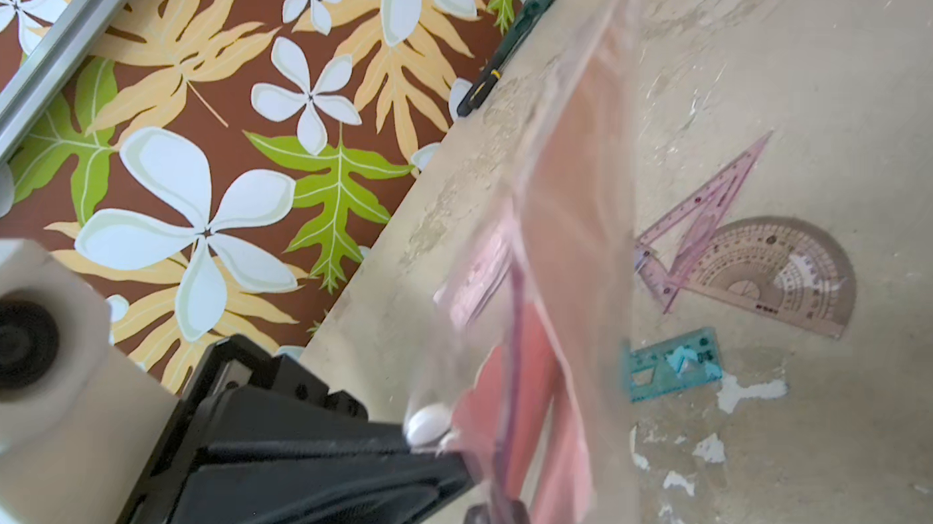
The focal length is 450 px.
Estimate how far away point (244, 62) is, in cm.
60.0
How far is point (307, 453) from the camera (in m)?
0.126
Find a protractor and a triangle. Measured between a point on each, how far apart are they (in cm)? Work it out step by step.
Protractor: pixel (769, 279), depth ≈ 24.7 cm
Triangle: pixel (704, 209), depth ≈ 29.7 cm
Offset across the image ≈ 4.4 cm
Depth offset = 29.7 - 24.7 = 5.0 cm
Distance = sqrt(offset across the image^2 + depth offset^2) = sqrt(4.4^2 + 5.0^2) = 6.7 cm
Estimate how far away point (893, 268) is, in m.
0.210
